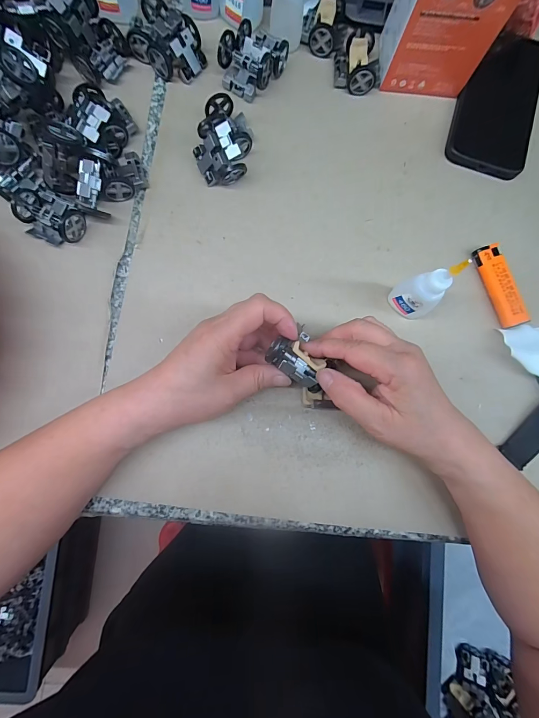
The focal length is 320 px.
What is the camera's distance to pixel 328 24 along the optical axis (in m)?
0.32

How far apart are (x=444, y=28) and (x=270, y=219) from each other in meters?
0.22

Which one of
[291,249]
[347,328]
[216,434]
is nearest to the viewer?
[347,328]

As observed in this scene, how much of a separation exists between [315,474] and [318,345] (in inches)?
4.44

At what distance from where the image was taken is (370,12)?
332mm

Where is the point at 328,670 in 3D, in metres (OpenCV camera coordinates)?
(0.060, 0.316, 0.326)

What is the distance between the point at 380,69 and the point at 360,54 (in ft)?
0.10

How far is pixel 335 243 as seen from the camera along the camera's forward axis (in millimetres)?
308

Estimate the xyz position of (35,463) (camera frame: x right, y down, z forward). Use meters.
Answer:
(-0.153, 0.068, 0.211)

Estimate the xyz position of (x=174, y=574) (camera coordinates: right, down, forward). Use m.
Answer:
(-0.111, 0.252, 0.376)

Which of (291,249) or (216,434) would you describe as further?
(291,249)

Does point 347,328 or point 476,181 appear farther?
point 476,181

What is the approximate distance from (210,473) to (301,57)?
420 mm

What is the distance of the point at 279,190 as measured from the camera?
0.31 metres

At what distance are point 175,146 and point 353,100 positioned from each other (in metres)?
0.19

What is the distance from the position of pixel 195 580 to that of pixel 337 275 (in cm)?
36.6

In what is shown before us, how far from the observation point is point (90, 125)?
0.885ft

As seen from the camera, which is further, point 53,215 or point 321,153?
point 321,153

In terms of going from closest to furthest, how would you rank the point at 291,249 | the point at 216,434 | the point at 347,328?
the point at 347,328
the point at 216,434
the point at 291,249

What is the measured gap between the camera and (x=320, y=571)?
0.37m

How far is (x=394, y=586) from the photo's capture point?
19.47 inches

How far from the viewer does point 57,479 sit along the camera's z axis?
21.5 cm

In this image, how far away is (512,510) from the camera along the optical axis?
222mm
